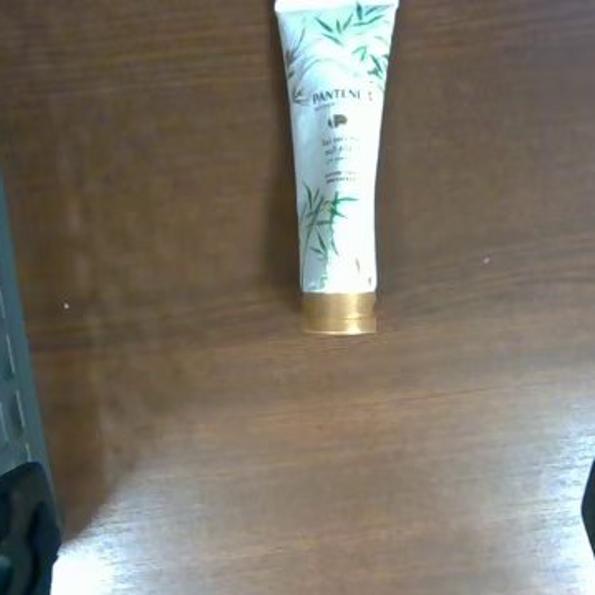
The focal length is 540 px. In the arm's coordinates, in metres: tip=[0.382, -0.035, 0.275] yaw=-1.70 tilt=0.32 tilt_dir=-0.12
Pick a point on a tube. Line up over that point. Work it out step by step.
Tube: at (333, 30)
Spot straight below the gripper: (323, 301)
Gap right in the picture ≈ 0.005 m
Gap up in the picture ≈ 0.167 m
Picture right, in the arm's axes = (cos(yaw), sin(yaw)) = (cos(-1.70), sin(-1.70)) = (-0.129, -0.992)
Picture up, in the arm's axes = (-sin(yaw), cos(yaw)) = (0.992, -0.129)
Move = gap right × picture right + gap up × picture up = 0.005 × (-0.129, -0.992) + 0.167 × (0.992, -0.129) = (0.165, -0.027) m
Goal = tip + move = (0.382, -0.035) + (0.165, -0.027) = (0.547, -0.062) m
Distance to move = √(0.165² + (-0.027)²) = 0.167 m
Lined up to begin with (within 0.02 m)? 0.167 ≥ 0.02, so no
